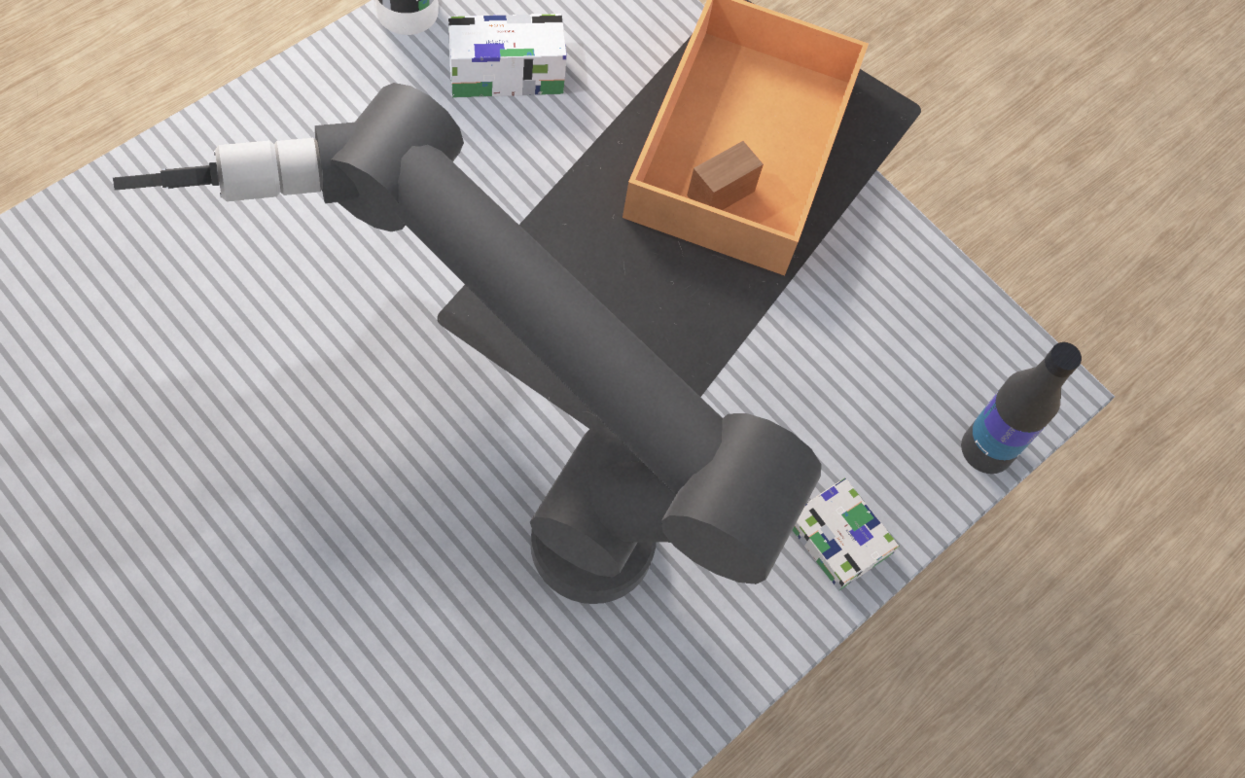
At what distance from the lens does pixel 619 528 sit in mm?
1278

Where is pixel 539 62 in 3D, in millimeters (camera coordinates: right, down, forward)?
(-97, -382, 1647)

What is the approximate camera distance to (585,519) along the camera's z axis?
1.291 meters

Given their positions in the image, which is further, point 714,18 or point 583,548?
point 714,18

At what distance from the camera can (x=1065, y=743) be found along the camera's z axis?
2.118m

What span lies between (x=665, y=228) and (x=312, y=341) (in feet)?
1.380

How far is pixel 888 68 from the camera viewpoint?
8.638 feet

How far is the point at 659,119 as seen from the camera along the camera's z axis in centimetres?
161.3

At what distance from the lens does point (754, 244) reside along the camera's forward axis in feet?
5.227

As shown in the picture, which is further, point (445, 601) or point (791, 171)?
point (791, 171)

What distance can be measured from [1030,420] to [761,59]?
604 mm

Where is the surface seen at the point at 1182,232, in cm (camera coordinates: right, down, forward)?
(100.9, -28.1, 253.6)

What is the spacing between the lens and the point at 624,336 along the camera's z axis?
1.227 m

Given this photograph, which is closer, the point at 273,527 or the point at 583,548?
the point at 583,548

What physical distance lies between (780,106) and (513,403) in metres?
0.518

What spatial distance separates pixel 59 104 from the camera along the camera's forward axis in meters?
2.430

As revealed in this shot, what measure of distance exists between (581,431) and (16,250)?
654mm

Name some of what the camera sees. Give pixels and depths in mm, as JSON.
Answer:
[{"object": "block", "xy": [726, 177], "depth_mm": 1605}, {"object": "box", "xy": [507, 54], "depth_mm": 1632}]
